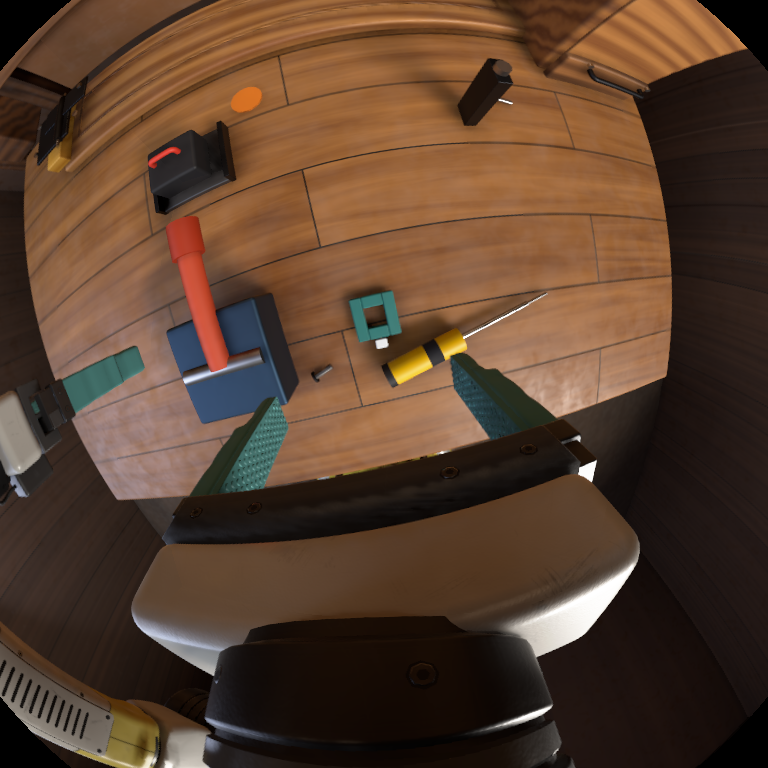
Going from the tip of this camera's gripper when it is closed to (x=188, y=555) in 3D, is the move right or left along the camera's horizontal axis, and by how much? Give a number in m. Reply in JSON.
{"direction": "left", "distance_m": 0.035}

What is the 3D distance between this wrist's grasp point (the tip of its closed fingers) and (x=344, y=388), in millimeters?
259

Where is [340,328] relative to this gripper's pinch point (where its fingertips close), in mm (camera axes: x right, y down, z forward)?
(-49, -83, 223)

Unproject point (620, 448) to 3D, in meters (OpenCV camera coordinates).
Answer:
(1.536, 0.419, 1.483)

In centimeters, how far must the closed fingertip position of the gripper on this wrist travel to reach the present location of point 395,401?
27.0

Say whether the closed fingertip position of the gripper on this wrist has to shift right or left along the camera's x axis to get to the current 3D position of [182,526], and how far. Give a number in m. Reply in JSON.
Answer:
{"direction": "left", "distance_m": 0.045}

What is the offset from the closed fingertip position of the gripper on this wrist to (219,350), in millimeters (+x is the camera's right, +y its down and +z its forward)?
(-183, -45, 130)

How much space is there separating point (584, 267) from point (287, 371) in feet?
1.620

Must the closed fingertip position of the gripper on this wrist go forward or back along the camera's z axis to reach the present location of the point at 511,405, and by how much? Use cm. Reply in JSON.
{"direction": "back", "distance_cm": 7.8}

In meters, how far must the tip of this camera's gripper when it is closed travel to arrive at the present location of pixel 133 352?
0.211

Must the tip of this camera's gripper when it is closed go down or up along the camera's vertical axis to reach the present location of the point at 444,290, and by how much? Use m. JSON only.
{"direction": "up", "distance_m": 0.136}

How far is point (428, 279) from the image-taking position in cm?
39.1

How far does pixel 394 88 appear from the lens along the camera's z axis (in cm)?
28.0

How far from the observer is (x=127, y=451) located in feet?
1.501

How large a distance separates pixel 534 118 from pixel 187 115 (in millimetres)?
552

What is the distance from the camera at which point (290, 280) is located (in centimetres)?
37.9

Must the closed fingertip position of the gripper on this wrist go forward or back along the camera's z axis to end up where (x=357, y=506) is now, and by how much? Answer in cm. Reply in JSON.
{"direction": "back", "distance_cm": 12.2}

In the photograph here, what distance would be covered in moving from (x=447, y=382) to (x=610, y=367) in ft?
1.123

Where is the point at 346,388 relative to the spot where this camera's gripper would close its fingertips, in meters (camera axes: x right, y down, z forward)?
(-0.044, 0.001, 0.255)

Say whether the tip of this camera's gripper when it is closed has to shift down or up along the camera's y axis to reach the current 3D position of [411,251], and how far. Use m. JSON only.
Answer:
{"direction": "up", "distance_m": 0.185}
